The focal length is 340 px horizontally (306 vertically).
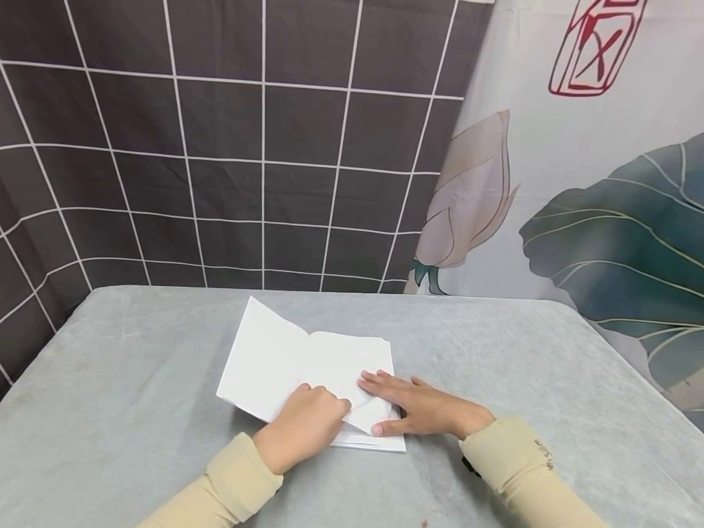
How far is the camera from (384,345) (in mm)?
630

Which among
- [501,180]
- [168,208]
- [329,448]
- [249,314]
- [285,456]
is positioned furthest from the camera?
[501,180]

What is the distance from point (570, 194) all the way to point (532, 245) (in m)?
0.121

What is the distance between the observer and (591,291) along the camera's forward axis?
76.4 cm

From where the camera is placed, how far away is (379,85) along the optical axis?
51.3 centimetres

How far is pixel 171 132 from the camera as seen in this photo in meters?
0.502

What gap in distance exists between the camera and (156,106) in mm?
479

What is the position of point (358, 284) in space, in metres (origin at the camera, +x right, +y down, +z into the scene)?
(0.012, 0.047, 0.734)

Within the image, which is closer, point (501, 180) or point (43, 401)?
point (43, 401)

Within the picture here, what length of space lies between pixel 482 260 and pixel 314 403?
0.481 m

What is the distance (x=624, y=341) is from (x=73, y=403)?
92.7 cm

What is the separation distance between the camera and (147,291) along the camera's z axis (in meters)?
0.669

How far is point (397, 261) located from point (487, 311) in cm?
21.9

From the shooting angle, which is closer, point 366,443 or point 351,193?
point 366,443

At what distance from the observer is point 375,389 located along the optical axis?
522 millimetres

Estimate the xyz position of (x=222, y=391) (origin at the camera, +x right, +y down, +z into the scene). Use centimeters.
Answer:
(-15.8, 17.3, 40.3)

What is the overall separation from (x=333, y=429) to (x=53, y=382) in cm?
43.4

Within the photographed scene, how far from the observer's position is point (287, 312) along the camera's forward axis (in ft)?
2.196

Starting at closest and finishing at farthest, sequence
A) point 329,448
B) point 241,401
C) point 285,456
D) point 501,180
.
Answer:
point 285,456
point 241,401
point 329,448
point 501,180

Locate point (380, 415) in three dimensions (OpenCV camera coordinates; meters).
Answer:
(0.038, 0.237, 0.494)

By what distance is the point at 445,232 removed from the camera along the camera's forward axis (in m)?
0.685

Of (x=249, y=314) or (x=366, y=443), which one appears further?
(x=249, y=314)

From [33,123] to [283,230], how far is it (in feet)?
1.419
